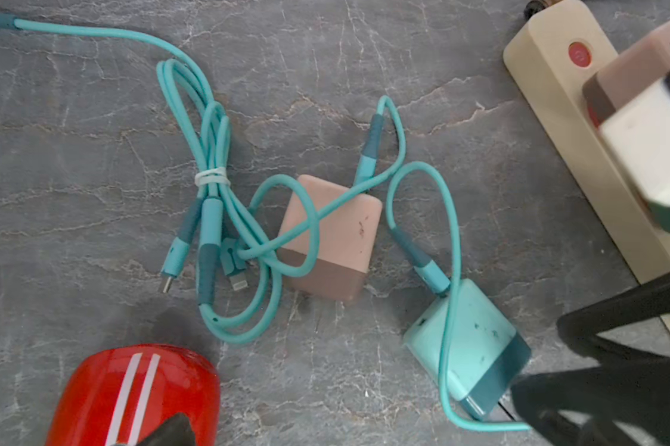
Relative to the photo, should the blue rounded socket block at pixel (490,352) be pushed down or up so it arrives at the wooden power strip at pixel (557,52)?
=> up
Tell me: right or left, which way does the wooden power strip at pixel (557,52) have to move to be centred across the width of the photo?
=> left
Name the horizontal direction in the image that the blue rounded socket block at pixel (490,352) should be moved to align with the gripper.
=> left
